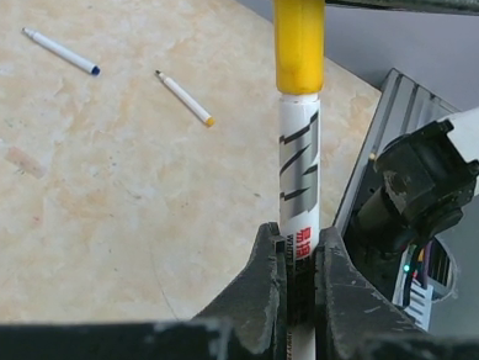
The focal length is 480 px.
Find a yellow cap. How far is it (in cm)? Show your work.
Position in the image: (298, 12)
Endpoints: (275, 43), (323, 43)
Apparent span = 323 - 275 = 48 px
Physical span ≈ 1.0 cm
Depth = focal length × physical span / apparent span = 480 × 1.0 / 48 = 10.0 cm
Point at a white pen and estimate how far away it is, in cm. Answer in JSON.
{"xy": [41, 40], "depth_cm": 48.3}
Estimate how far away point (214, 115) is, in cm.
53.2
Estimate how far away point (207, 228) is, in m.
0.45
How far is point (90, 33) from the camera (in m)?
0.52
